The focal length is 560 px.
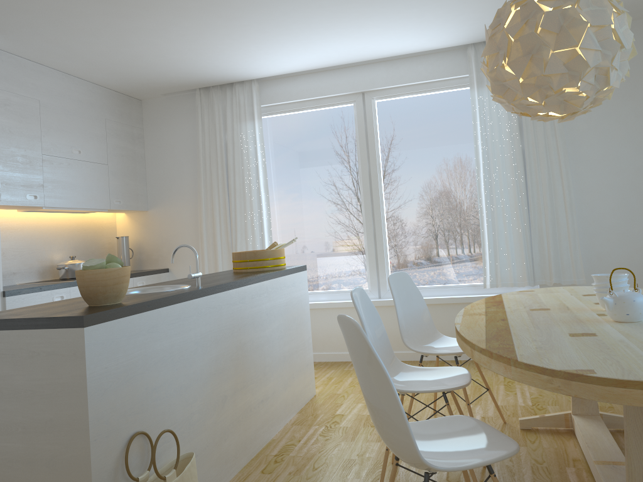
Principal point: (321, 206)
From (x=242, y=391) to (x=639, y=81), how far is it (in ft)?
12.8

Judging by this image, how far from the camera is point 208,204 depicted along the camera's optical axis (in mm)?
5451

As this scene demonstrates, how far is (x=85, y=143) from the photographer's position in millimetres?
4884

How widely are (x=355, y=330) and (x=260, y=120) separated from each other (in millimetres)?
3969

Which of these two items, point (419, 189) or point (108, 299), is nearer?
point (108, 299)

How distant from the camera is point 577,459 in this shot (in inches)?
104

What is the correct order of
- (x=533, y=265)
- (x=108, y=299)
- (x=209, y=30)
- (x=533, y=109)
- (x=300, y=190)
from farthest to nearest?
(x=300, y=190), (x=533, y=265), (x=209, y=30), (x=533, y=109), (x=108, y=299)

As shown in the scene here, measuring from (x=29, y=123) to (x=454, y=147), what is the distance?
3.51m

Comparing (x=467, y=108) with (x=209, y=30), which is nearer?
(x=209, y=30)

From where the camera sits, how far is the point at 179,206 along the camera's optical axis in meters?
5.61

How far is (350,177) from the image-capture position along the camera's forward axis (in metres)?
5.22

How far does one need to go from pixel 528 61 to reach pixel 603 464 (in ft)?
5.69

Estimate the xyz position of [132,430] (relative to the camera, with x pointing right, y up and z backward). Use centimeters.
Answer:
(-69, -82, -203)

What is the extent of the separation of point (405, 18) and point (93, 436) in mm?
3399

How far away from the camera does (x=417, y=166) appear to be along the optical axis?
16.6ft

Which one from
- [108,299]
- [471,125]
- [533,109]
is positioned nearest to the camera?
[108,299]

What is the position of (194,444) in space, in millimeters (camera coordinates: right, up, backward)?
(-554, -1038, -2422)

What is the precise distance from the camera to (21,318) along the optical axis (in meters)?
1.91

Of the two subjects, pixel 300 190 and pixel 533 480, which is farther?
pixel 300 190

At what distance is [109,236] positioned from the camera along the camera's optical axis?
18.7 ft

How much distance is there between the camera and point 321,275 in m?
5.27

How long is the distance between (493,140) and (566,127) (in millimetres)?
593

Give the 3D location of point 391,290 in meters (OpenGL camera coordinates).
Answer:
(0.41, -0.50, -3.25)
